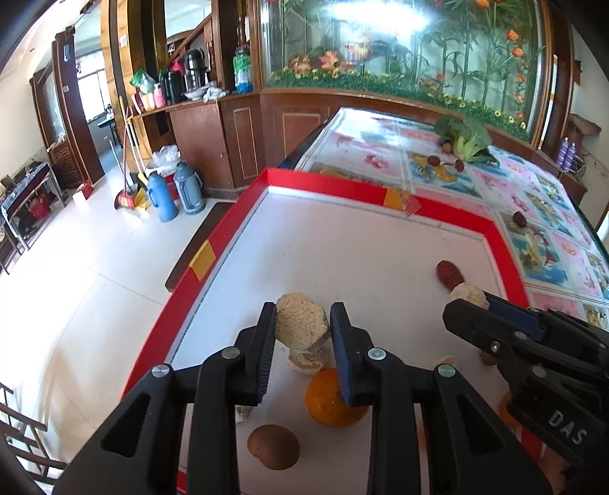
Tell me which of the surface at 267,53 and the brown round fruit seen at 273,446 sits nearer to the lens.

The brown round fruit seen at 273,446

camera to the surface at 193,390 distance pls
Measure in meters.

0.064 metres

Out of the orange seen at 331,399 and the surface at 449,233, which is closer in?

The orange seen at 331,399

